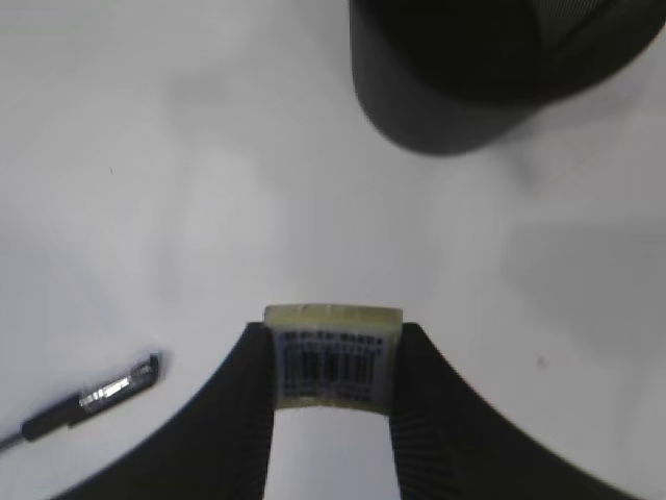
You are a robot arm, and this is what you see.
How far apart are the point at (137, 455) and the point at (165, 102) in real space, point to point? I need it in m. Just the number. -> 0.193
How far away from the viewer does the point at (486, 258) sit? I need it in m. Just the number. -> 0.226
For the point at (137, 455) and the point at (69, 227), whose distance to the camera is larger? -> point at (69, 227)
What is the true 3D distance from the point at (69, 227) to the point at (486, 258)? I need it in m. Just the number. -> 0.192
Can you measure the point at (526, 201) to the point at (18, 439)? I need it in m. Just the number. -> 0.258
